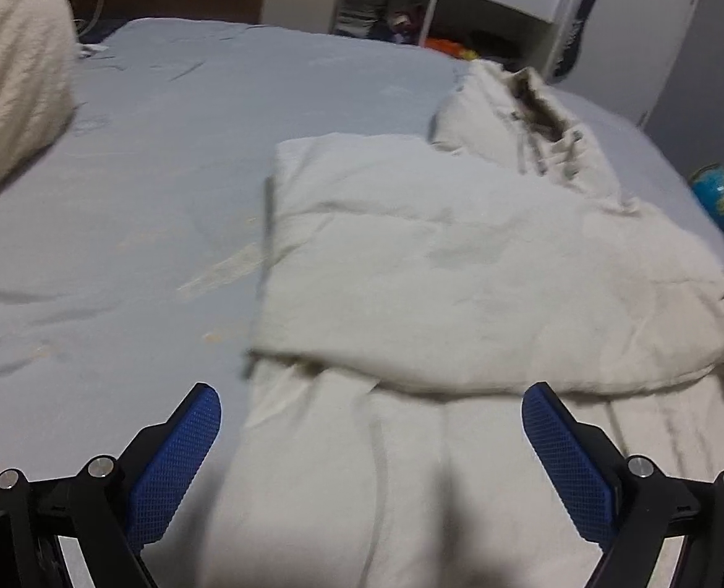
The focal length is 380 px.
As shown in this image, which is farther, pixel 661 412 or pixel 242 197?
pixel 242 197

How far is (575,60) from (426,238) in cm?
223.2

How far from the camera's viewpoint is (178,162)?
0.352m

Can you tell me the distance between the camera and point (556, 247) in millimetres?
235

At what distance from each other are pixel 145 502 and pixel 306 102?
53.0 centimetres

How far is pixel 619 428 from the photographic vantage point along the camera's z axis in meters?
0.201

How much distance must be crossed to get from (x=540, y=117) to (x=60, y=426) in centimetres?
60.8

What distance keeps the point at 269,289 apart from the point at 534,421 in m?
0.144

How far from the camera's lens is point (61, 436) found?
0.509ft

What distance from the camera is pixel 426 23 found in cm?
122.7

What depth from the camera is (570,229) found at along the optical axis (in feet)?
0.817

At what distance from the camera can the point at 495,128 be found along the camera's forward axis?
0.385 m

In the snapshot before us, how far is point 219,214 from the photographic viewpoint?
0.993 feet

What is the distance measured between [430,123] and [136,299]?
1.470ft

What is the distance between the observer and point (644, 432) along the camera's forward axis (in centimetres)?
19.9

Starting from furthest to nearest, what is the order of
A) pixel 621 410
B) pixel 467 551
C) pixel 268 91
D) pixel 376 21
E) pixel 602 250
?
pixel 376 21, pixel 268 91, pixel 602 250, pixel 621 410, pixel 467 551

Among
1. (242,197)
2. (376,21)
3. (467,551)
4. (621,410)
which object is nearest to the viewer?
(467,551)

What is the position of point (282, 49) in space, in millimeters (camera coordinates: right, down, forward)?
(-168, -505, 662)

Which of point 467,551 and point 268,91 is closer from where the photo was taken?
point 467,551

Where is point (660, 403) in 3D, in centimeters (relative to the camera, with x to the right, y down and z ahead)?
(22.8, 8.6, 21.8)

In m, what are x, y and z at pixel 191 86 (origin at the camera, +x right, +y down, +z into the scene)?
(-0.273, -0.325, 0.497)

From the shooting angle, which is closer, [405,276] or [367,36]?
[405,276]

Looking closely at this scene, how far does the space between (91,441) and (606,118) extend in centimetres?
117.3
